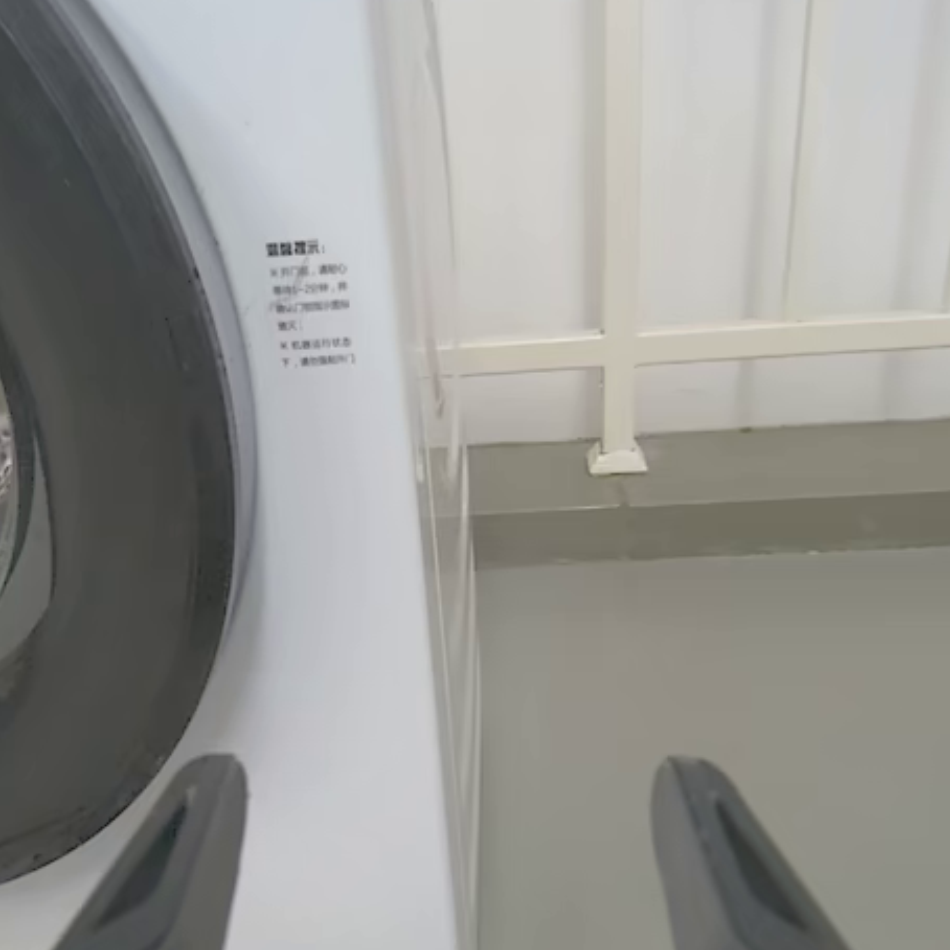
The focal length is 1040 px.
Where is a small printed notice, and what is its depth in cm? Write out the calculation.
Location: (308, 279)
Edge pixels: (306, 239), (319, 366)
Size in pixels = √((319 - 306)² + (366 - 239)²) = 128 px
Physical size ≈ 4.5 cm
Distance from the camera = focal length · physical size / size in pixels = 1040 · 4.5 / 128 = 36.6 cm
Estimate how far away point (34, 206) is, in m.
0.34
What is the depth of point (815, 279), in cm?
120.7
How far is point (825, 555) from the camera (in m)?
1.17
